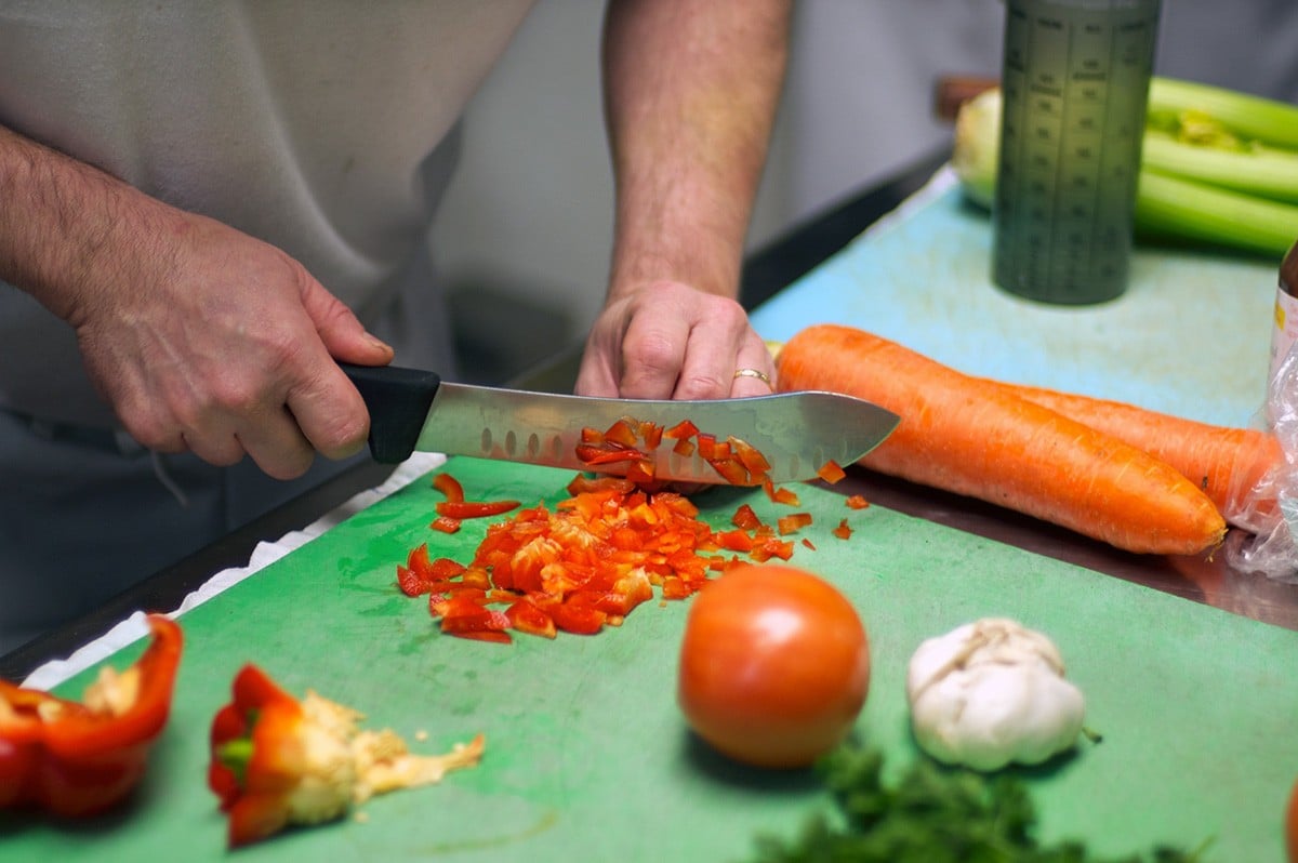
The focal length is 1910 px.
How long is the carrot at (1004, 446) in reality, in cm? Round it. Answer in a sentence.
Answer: The actual length of the carrot at (1004, 446) is close to 21 centimeters.
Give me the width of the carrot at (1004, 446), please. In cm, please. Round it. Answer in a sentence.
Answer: The real width of the carrot at (1004, 446) is roughly 5 centimeters.
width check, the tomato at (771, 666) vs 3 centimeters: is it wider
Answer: Yep.
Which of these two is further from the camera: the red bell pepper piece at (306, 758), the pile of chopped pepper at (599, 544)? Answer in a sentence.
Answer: Looking at the red bell pepper piece at (306, 758) and the pile of chopped pepper at (599, 544), the one further back is the pile of chopped pepper.
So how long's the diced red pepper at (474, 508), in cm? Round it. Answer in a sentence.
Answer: The maximum extent of the diced red pepper at (474, 508) is roughly 4 centimeters.
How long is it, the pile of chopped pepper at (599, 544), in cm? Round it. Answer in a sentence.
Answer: At full length, the pile of chopped pepper at (599, 544) measures close to 19 centimeters.
